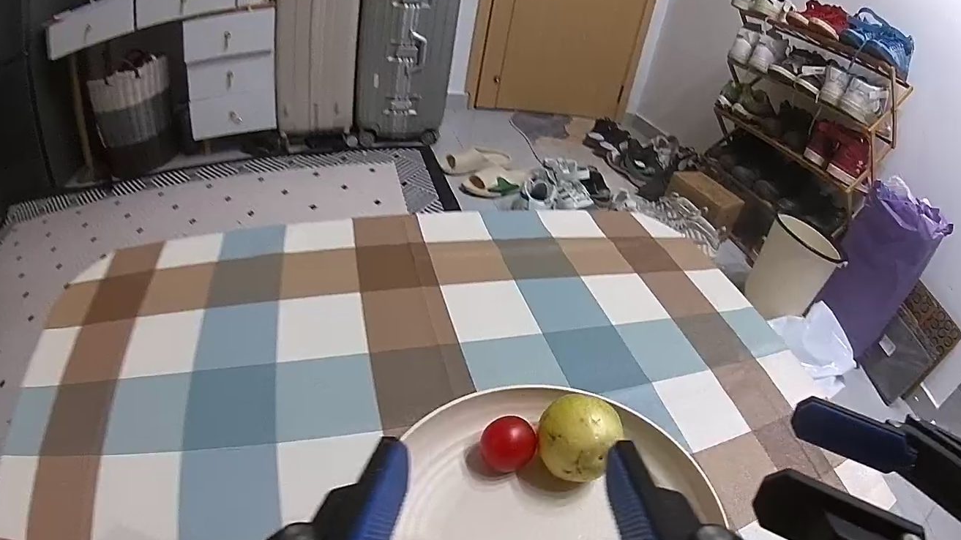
width of the small red tomato - 3.2cm
depth order the yellow-green guava vs the checked desk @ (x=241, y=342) - farther - the checked desk
the checked desk–the cream plate @ (x=673, y=459) distance - 29.9cm
